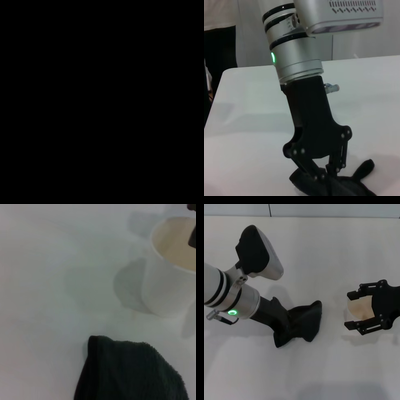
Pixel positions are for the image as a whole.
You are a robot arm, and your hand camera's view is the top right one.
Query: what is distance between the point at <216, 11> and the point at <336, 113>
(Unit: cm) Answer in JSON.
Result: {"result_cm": 84.3}
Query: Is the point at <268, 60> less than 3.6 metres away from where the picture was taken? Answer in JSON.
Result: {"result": true}
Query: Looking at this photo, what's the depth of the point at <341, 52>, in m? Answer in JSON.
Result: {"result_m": 1.661}
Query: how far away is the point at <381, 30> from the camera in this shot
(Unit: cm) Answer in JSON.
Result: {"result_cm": 116.7}
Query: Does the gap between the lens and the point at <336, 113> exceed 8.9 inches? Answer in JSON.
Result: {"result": true}
